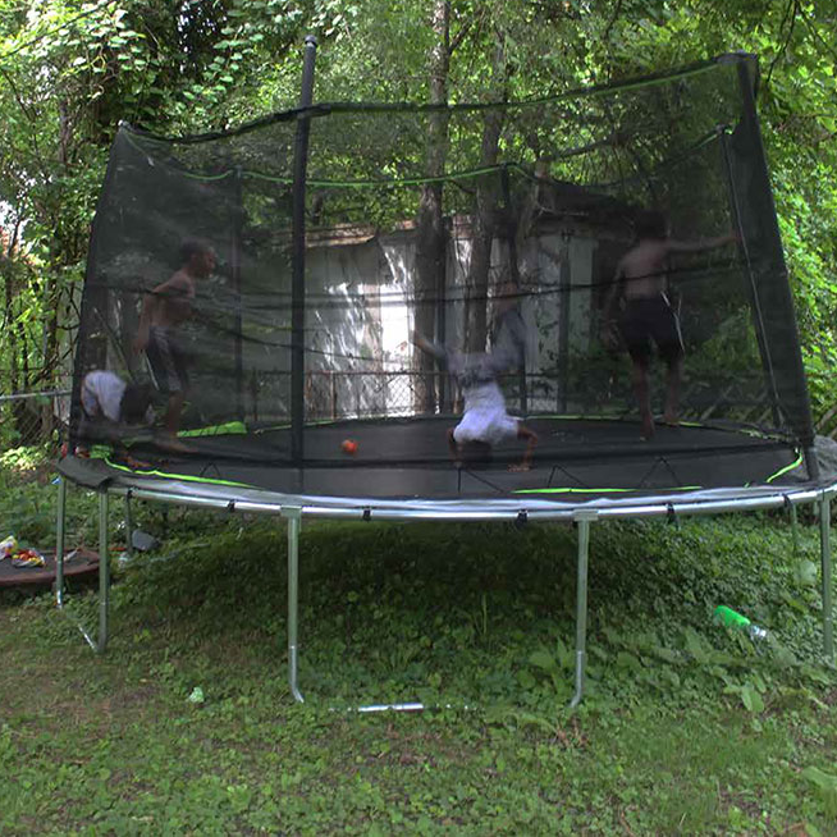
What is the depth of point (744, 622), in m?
3.703
